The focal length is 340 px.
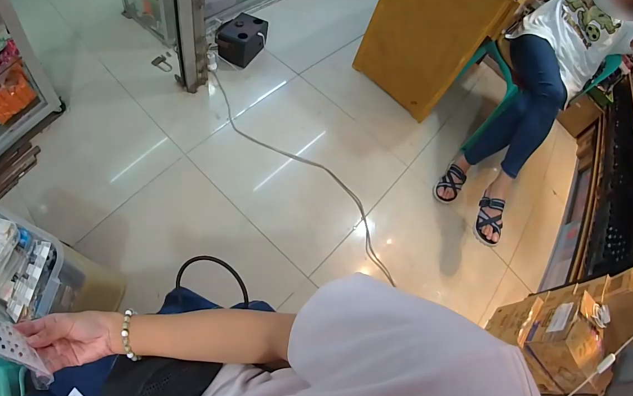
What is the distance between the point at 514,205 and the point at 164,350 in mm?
1500

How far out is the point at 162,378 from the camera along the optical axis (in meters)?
0.30

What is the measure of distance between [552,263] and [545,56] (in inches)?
34.68

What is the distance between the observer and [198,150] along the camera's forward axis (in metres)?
1.17

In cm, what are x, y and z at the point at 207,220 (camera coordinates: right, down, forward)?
(-34.4, 7.2, 104.7)

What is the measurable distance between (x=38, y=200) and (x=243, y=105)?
0.88m

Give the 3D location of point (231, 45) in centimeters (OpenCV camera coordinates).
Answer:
(-32.7, -60.3, 123.3)

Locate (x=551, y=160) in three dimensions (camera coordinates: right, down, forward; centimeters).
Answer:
(130.0, -19.5, 154.8)

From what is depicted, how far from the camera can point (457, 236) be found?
1.25 m

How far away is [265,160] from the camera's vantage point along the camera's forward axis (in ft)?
3.92

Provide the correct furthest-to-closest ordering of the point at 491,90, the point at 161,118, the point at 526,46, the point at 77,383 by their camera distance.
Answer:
1. the point at 491,90
2. the point at 161,118
3. the point at 526,46
4. the point at 77,383

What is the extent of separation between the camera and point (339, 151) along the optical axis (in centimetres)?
127.0

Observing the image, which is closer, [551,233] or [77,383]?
[77,383]

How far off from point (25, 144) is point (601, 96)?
9.875 feet

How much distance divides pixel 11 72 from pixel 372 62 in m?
1.55

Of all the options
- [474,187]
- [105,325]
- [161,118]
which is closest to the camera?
[105,325]

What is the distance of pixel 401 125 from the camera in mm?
1385

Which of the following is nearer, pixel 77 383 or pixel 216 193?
pixel 77 383

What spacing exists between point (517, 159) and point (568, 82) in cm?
40.0

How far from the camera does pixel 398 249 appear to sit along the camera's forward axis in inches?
45.69

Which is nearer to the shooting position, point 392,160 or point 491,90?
point 392,160

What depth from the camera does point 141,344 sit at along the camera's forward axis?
12.85 inches

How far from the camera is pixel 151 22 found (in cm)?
129.4
